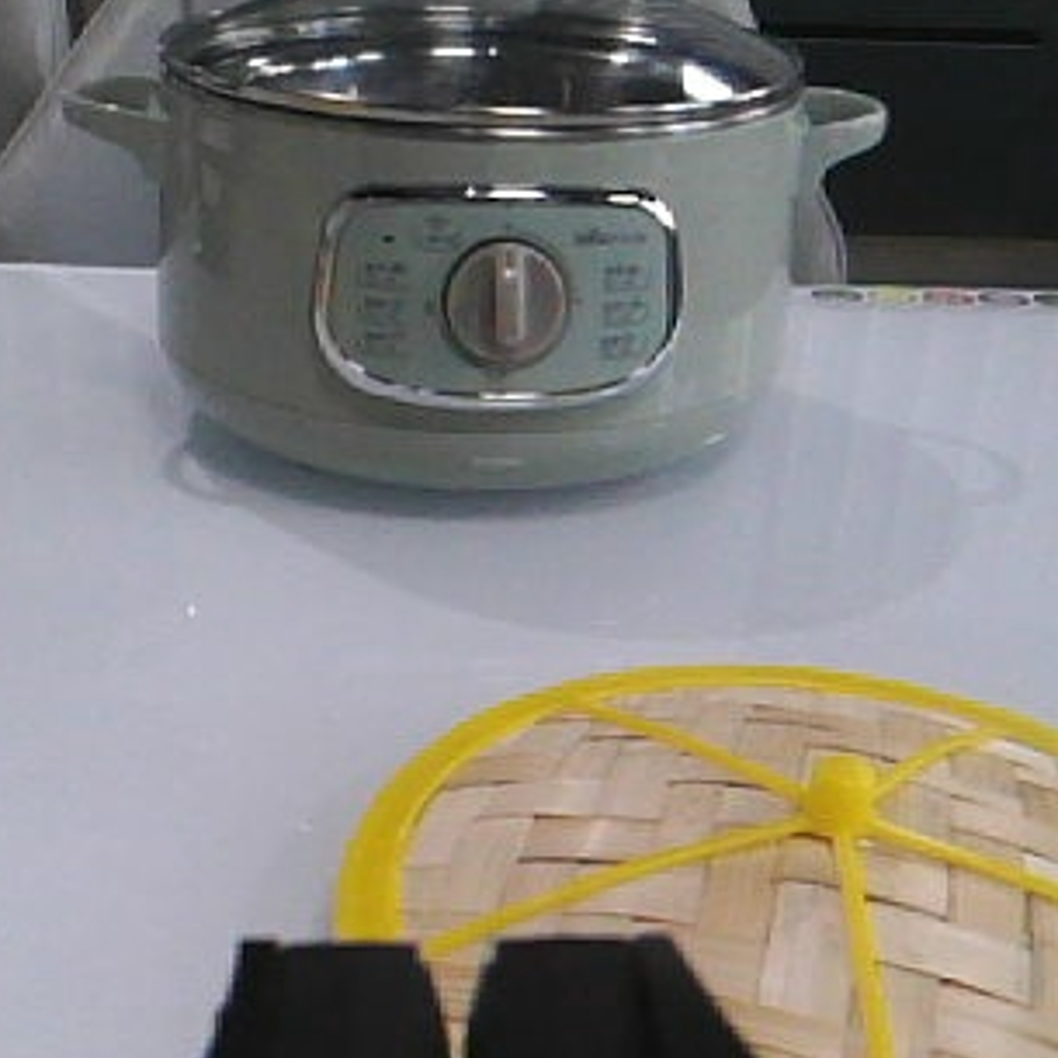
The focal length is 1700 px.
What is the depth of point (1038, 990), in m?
0.34
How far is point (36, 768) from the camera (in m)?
0.46
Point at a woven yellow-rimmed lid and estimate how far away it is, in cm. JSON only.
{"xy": [1018, 973], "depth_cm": 34.5}
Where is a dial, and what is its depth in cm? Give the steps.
Position in the image: (508, 282)
Edge pixels: (506, 241), (506, 369)
Span in pixels = 369 - 241 = 128 px
Physical span ~ 4.1 cm
Distance from the camera = focal length * physical span / span in pixels = 1700 * 4.1 / 128 = 54.5 cm
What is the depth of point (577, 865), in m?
0.38
